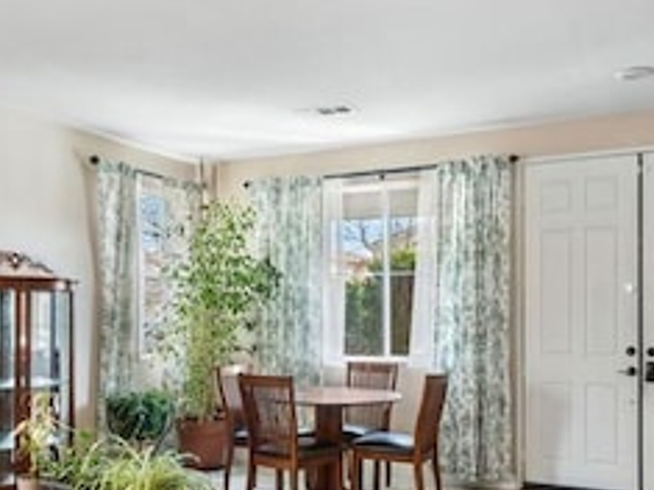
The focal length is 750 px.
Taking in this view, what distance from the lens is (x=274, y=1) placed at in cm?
336

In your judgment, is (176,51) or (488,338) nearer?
(176,51)

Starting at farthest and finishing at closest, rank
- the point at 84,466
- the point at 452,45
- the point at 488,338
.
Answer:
1. the point at 488,338
2. the point at 452,45
3. the point at 84,466

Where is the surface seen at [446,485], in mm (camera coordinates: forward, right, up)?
(5483, 893, -1813)

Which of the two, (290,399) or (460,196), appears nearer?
(290,399)

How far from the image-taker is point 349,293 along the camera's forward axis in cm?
614

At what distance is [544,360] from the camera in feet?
17.6

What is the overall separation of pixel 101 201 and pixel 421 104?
2461 millimetres

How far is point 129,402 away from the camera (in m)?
5.40

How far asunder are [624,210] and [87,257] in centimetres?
385

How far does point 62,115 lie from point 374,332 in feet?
9.32

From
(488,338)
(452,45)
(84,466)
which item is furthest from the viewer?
(488,338)

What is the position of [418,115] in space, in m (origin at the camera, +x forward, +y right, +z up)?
(5.24, 0.63, 0.87)

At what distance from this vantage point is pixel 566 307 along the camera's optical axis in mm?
5306

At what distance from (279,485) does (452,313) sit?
1.79 metres

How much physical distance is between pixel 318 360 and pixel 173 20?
3.30 metres

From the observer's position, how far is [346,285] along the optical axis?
20.2 feet

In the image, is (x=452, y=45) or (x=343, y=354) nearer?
(x=452, y=45)

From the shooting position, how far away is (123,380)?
5675mm

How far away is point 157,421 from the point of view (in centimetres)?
540

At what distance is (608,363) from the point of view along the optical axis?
203 inches

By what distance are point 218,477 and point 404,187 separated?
8.83 ft

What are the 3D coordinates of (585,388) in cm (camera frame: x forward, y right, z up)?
(522, 182, -102)
